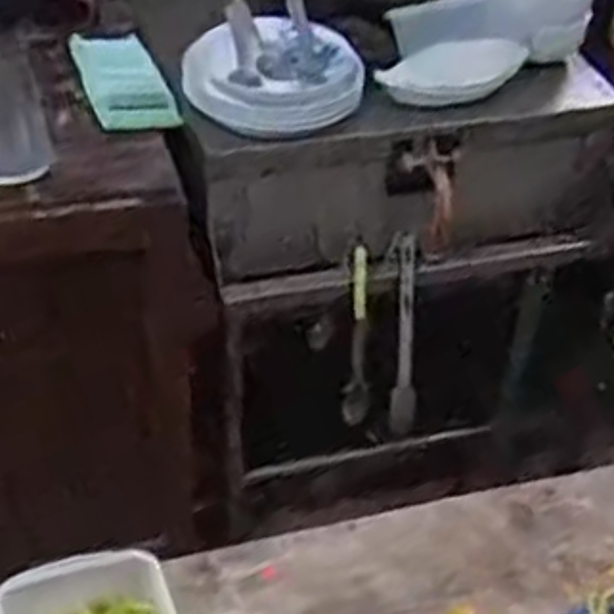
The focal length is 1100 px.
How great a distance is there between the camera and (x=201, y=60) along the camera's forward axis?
1411mm

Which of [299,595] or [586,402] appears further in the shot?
[586,402]

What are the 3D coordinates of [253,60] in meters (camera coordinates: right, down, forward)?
(-0.066, -0.304, 1.419)

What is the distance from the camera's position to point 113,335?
1436 mm

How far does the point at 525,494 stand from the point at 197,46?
771 millimetres

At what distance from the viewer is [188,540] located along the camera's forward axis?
158.5 centimetres

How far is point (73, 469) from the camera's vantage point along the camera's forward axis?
1504 mm

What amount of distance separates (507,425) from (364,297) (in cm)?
42.0

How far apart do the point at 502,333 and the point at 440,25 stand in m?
0.472

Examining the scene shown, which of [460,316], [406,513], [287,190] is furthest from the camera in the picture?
[460,316]

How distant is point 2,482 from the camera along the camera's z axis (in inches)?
58.30

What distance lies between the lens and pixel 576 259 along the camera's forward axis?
1.554 metres

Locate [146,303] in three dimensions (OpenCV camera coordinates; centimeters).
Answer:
(-20.6, -0.3, 142.4)

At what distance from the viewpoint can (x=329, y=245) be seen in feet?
4.652

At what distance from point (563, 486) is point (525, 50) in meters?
0.706

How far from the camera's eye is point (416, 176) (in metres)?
1.393

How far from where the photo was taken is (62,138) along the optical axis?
4.620ft

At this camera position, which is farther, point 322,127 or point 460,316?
point 460,316

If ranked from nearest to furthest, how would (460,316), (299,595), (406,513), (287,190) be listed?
(299,595) → (406,513) → (287,190) → (460,316)

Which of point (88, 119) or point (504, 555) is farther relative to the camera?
point (88, 119)

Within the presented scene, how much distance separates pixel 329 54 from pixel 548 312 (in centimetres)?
50.3

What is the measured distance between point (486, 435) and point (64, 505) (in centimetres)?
66.5

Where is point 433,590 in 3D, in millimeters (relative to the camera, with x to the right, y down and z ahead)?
(93, 208, 792)
